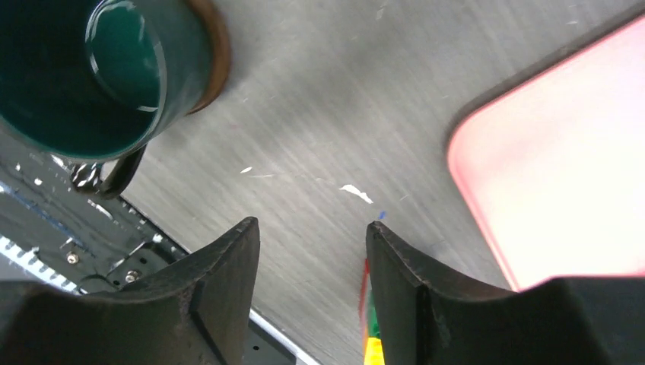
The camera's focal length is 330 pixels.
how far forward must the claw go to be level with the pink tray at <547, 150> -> approximately 9.3 cm
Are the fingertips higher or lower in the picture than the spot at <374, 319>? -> higher
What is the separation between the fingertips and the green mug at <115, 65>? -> approximately 16.9 cm
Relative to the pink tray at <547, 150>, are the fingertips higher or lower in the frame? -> lower
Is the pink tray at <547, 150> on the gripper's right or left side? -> right
